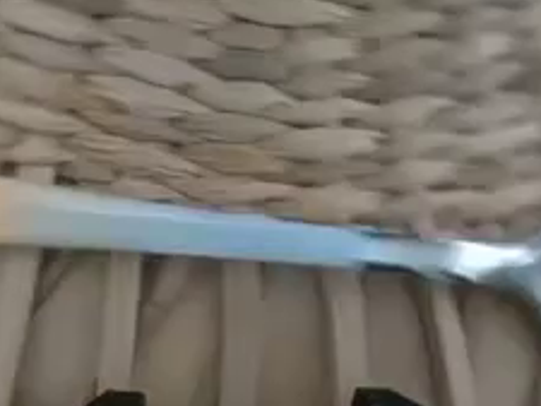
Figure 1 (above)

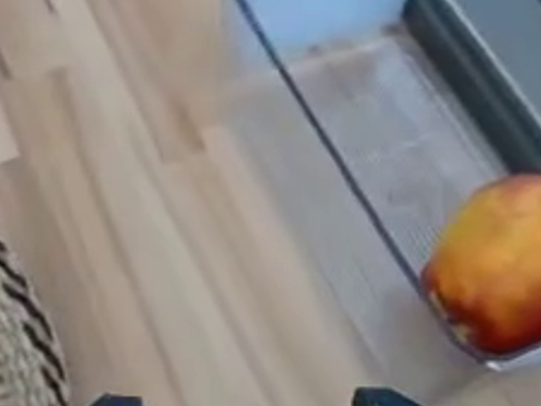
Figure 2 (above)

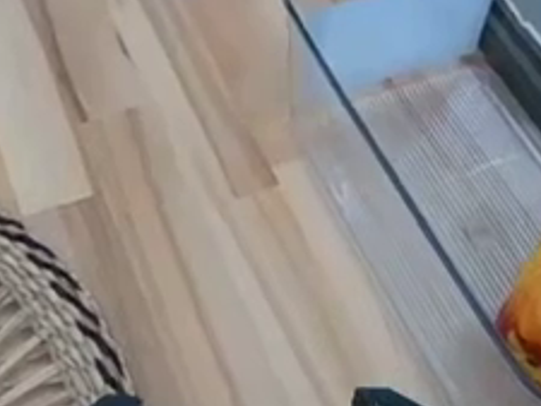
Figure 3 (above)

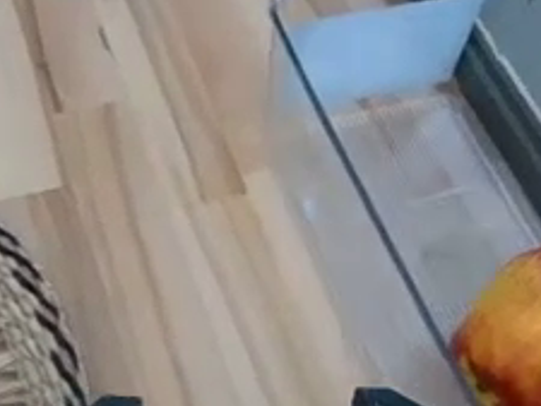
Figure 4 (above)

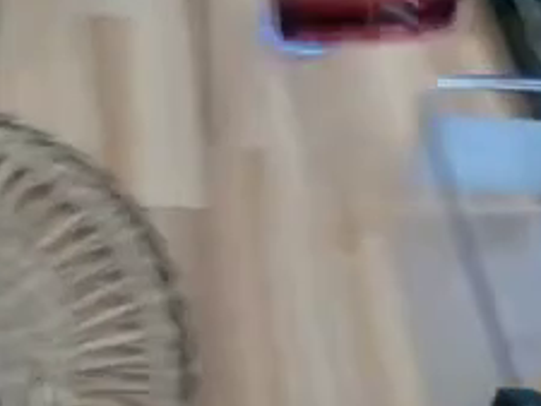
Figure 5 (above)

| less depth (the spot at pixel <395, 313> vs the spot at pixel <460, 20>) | The spot at pixel <395, 313>. |
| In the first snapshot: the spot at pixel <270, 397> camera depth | 4.1 inches. |
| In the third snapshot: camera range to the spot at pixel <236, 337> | 15.1 inches. |
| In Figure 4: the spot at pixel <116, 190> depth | 16.6 inches. |
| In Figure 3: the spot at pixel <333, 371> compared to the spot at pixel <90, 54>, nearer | The spot at pixel <333, 371>. |
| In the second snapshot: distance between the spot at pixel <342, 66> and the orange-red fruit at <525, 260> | 7.1 inches. |
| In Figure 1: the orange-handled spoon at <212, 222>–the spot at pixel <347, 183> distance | 0.7 inches. |
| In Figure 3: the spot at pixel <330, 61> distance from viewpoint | 17.0 inches. |
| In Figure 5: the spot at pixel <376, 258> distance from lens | 19.6 inches. |
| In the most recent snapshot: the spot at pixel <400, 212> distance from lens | 20.8 inches. |
